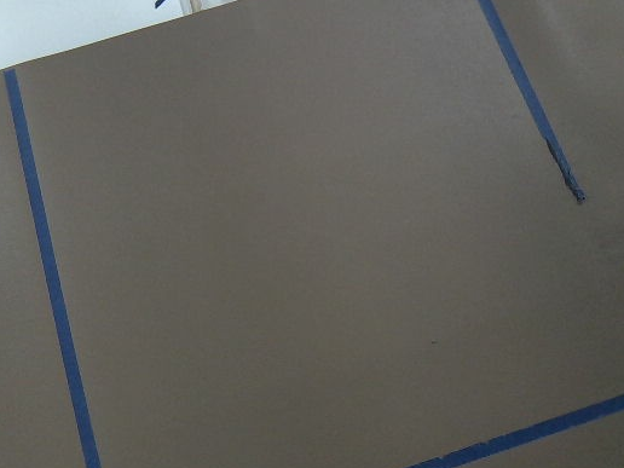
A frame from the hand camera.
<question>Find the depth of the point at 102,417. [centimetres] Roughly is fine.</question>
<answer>The point at 102,417 sits about 40 centimetres away.</answer>
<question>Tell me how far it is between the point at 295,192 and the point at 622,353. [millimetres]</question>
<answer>Close to 267 millimetres.</answer>
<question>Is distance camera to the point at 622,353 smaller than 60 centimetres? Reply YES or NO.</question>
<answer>YES</answer>
